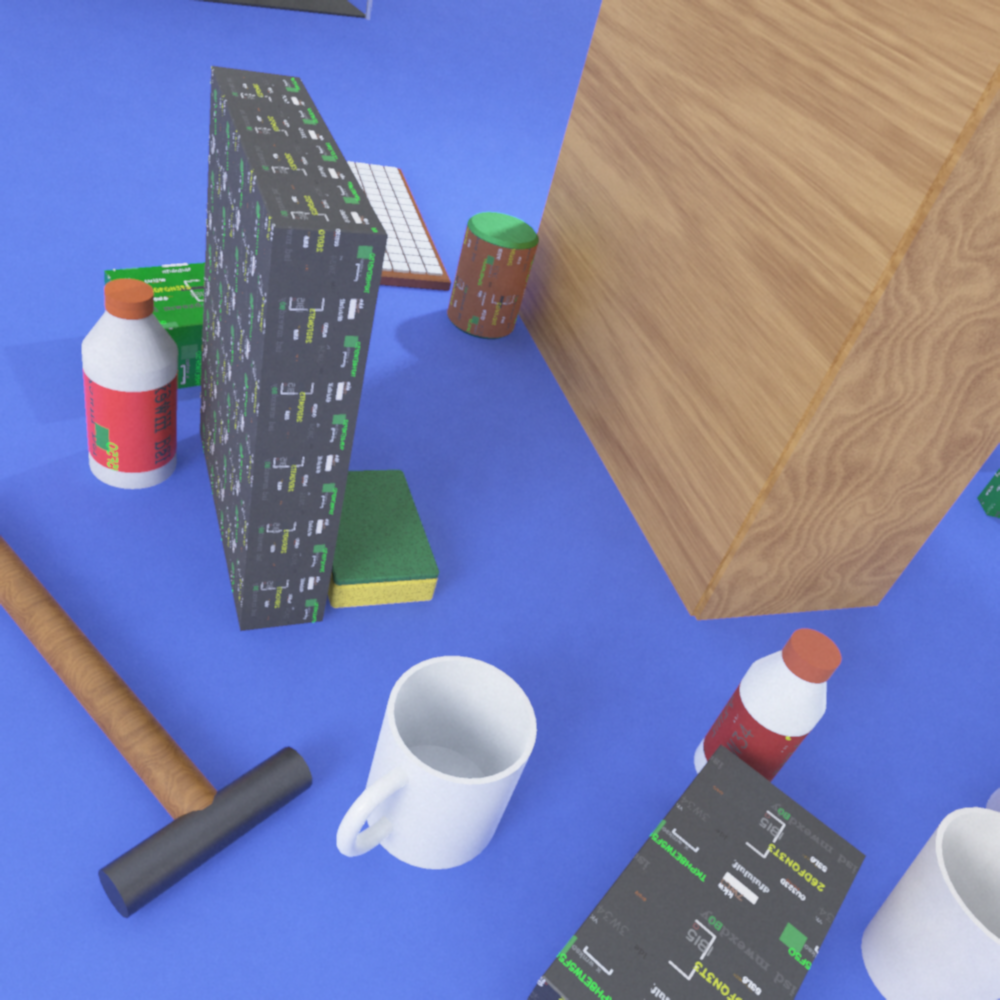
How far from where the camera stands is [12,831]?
1.490 feet

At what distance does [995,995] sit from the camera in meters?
0.45

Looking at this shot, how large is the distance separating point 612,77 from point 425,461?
1.241ft

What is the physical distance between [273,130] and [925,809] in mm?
592

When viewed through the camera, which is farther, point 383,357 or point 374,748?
point 383,357

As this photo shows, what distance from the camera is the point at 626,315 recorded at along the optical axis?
30.57 inches

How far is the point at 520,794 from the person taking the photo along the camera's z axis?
0.54 m

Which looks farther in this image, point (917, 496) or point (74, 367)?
point (74, 367)

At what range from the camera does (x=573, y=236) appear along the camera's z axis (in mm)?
868

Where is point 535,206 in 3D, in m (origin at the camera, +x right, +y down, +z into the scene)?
(0.049, -0.408, 1.246)

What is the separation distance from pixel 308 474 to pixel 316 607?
0.12m

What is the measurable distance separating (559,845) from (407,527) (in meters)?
0.24

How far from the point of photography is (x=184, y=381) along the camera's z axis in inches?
29.58

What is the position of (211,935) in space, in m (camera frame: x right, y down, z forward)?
(-0.141, 0.214, 0.440)

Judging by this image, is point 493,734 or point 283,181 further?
point 493,734

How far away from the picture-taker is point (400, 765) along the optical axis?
1.476 feet

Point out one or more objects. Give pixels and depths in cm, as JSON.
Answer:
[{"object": "bottle", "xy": [775, 705], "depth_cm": 51.9}]

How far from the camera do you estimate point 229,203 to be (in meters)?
0.51
